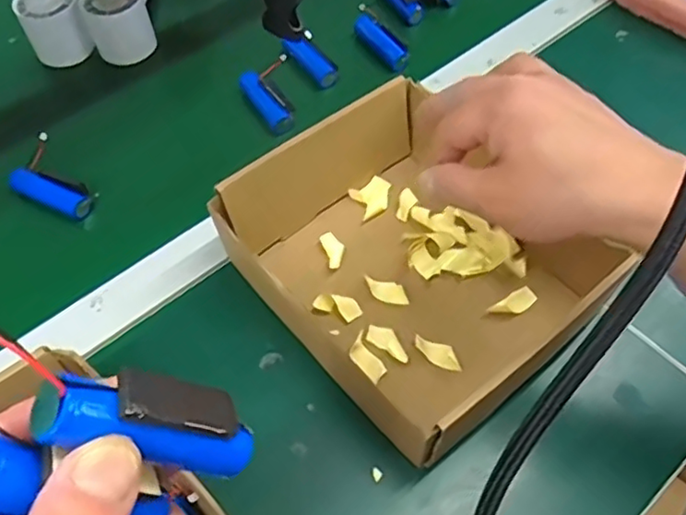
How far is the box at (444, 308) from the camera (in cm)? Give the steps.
Edge pixels: (310, 127), (535, 374)
True span ~ 22.3 cm
Span in pixels = sqrt((535 - 310)**2 + (374 - 127)**2) = 334 px
Focal length ~ 620 px
Depth = focal length * true span / span in pixels = 620 * 22.3 / 334 = 41.4 cm
